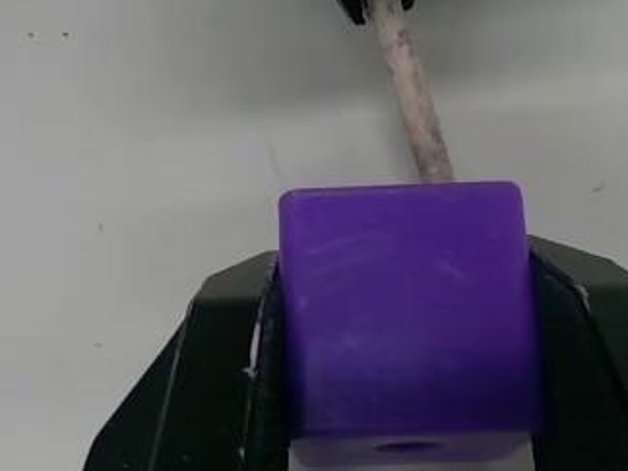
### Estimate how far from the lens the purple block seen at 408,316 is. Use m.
0.080 meters.

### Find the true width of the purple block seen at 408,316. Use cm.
2.6 centimeters.

